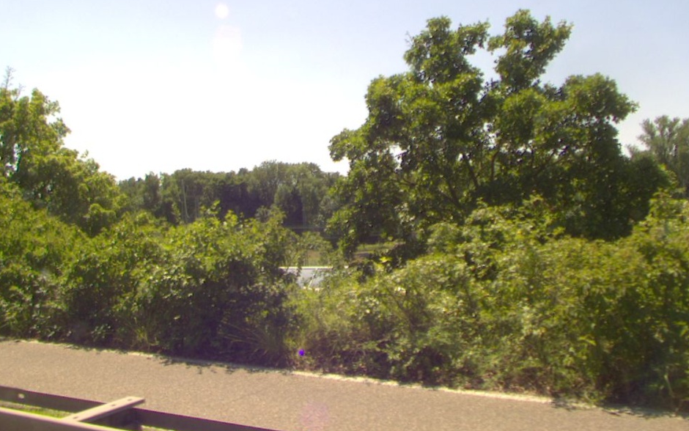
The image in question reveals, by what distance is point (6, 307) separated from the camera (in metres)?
8.33

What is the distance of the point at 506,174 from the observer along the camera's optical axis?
1319 cm

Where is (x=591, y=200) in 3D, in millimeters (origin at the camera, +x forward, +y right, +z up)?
(11510, 3744, 211)

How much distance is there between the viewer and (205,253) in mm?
7440

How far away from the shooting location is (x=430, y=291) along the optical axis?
655 cm

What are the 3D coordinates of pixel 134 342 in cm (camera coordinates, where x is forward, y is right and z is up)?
(741, -222, -129)

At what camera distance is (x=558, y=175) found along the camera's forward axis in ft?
37.2

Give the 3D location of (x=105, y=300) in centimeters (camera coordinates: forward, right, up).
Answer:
(797, -274, -94)

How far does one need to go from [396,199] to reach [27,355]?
772 cm

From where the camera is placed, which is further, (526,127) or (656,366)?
(526,127)

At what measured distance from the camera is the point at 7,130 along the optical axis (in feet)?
44.4

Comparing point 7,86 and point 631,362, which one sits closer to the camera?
point 631,362

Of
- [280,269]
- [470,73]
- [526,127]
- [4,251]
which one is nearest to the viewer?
[280,269]

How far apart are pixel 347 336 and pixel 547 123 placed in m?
5.50

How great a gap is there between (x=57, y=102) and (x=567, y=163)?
10.6 meters

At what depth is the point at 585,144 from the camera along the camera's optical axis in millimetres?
11243

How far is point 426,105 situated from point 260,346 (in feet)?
19.4

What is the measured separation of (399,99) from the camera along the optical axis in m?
11.8

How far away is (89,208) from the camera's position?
598 inches

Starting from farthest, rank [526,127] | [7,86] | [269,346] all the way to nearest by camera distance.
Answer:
[7,86], [526,127], [269,346]

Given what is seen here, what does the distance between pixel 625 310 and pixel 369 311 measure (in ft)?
6.57

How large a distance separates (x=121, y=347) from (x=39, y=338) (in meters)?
1.20
